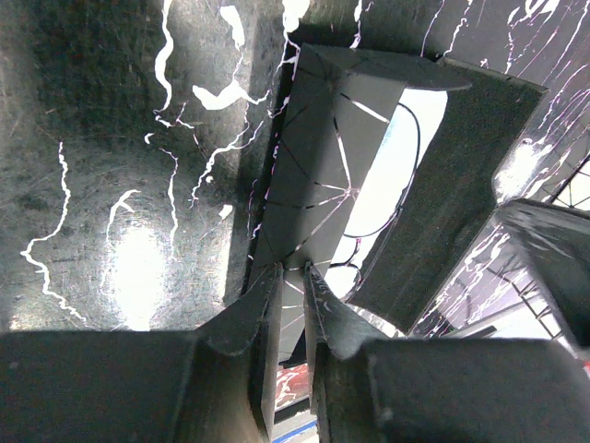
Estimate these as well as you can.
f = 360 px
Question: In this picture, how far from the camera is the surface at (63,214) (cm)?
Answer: 11.2 cm

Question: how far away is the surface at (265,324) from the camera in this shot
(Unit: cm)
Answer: 9.7 cm

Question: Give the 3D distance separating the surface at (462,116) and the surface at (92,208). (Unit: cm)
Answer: 14.5 cm

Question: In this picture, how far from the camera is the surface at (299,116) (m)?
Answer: 0.117 m

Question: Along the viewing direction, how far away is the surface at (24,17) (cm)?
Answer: 7.8 cm

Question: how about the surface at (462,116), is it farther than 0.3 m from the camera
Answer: No

